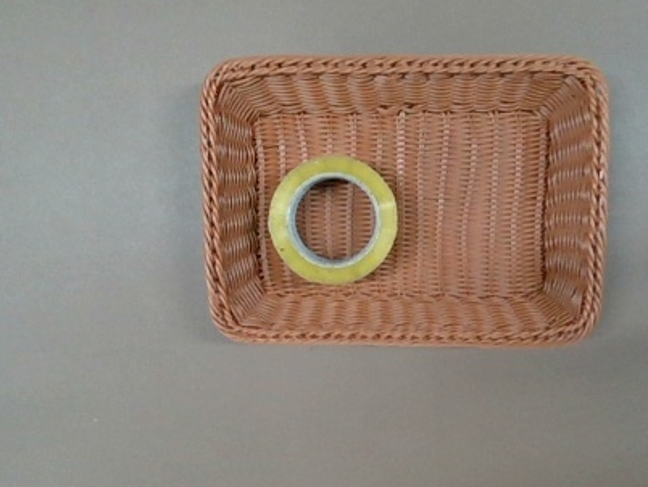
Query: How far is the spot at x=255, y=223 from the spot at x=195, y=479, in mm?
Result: ~271 mm
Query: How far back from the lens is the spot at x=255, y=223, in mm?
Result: ~608 mm
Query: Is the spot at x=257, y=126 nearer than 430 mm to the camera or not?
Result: no
